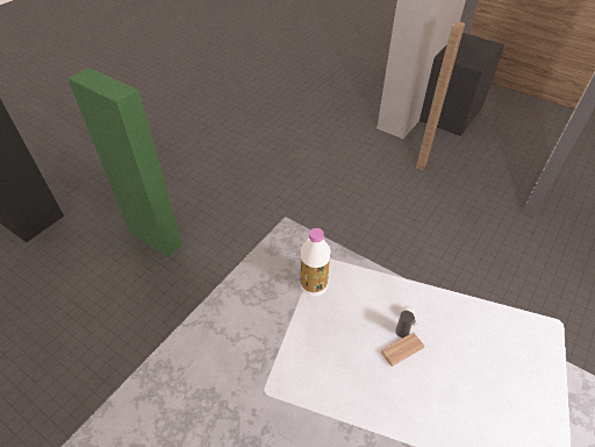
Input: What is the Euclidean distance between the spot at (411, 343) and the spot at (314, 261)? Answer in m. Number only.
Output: 0.27
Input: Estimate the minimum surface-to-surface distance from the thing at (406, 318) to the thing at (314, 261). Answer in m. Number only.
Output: 0.18
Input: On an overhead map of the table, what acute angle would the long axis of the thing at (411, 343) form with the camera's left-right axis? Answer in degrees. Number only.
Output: 29
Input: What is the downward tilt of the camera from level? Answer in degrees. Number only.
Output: 48
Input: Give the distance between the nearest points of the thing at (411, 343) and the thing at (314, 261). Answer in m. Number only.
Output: 0.19
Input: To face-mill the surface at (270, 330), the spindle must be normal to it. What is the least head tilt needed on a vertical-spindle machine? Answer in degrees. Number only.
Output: 0
